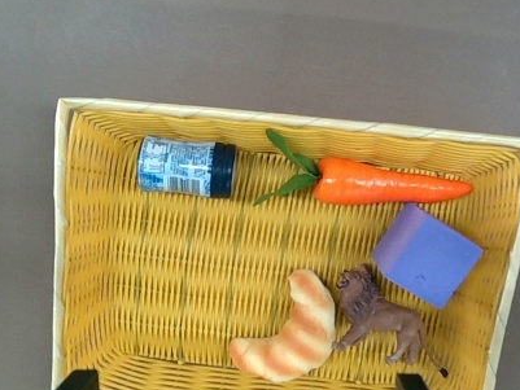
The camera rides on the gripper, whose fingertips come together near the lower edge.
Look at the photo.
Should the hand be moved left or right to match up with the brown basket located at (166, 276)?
Left, as far as I can tell.

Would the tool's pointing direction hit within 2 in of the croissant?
No

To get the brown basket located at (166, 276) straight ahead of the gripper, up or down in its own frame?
Move down.

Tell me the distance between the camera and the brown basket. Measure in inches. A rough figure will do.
19 in or so.

